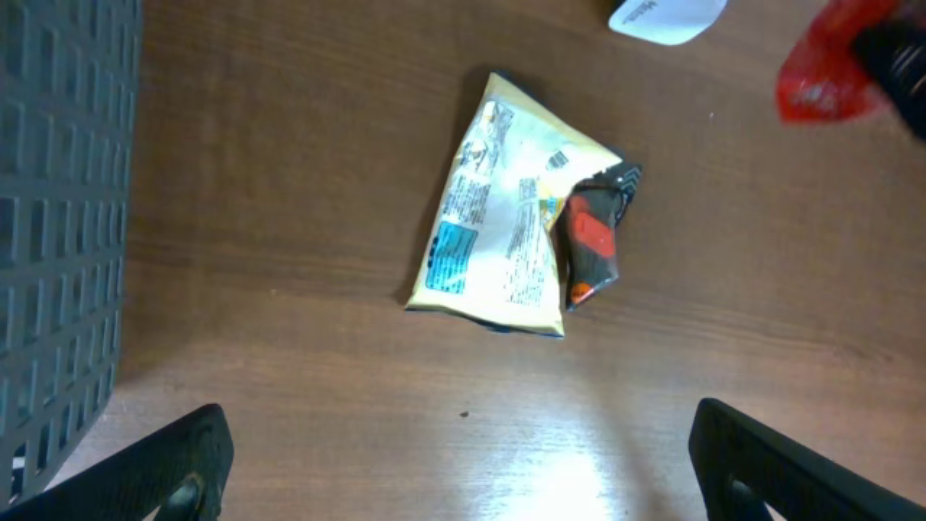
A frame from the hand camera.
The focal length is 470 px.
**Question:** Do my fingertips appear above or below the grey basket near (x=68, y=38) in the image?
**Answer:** below

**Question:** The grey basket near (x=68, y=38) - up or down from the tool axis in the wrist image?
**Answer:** up

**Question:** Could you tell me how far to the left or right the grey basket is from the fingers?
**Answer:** left 19.0 centimeters

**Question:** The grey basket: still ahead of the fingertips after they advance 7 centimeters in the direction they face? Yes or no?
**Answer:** yes

